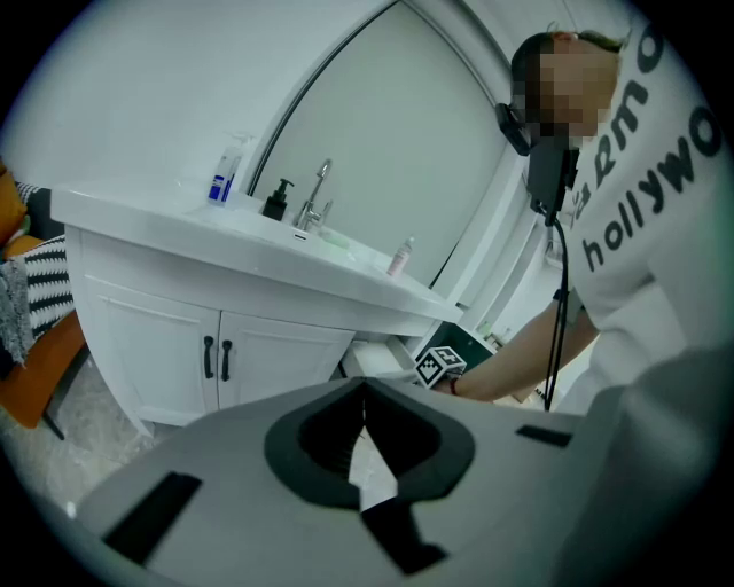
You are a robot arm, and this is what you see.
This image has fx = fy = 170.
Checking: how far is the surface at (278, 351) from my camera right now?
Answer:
about 13.4 in
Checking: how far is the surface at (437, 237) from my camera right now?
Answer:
about 52.1 in
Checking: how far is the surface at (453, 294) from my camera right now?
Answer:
about 57.8 in
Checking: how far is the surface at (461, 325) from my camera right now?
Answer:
about 86.4 in
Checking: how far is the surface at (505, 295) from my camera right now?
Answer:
about 95.1 in
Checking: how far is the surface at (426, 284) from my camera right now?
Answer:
about 61.8 in
